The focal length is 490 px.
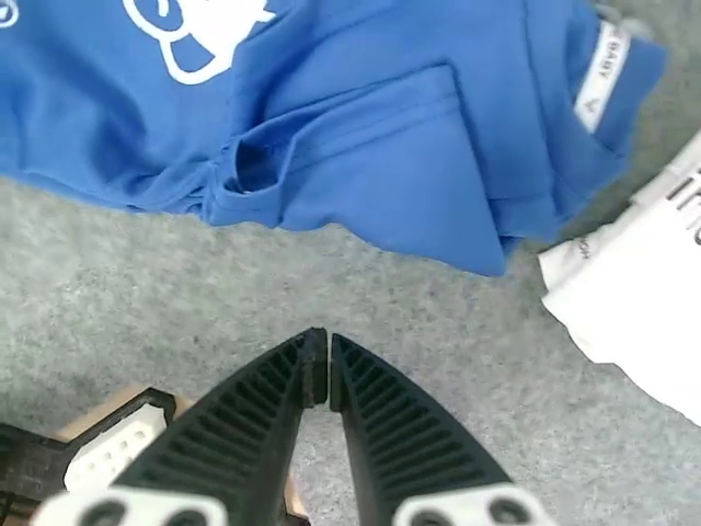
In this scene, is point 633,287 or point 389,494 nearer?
point 389,494

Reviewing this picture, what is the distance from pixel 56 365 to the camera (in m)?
0.247

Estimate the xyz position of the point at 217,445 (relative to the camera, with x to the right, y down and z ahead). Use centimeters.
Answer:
(-2.6, 3.3, 8.9)

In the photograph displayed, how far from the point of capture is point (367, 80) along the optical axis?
0.622 ft

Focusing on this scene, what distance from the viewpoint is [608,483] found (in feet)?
0.946

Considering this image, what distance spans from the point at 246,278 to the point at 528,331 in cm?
14.3

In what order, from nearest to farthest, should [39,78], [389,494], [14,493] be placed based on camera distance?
[389,494]
[39,78]
[14,493]

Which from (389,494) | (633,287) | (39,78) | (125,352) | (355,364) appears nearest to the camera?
(389,494)

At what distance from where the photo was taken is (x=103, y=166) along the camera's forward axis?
7.73 inches

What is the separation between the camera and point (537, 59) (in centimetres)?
18.3

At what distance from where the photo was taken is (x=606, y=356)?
23.0cm

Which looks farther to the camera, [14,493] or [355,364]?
[14,493]

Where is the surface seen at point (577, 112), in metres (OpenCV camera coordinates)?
(0.085, -0.059, 0.193)

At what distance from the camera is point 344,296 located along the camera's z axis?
0.787 ft

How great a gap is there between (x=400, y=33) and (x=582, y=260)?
123mm

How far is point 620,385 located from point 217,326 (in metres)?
0.213

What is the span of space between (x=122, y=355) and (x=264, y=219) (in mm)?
107

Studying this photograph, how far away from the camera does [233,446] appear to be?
9.0cm

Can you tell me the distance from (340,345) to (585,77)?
0.142 metres

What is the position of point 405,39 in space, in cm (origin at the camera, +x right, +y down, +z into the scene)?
(1.7, -8.3, 18.5)

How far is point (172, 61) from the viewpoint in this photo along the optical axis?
7.54 inches

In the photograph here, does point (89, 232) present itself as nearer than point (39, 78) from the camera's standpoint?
No

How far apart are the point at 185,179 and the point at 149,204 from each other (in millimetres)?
19
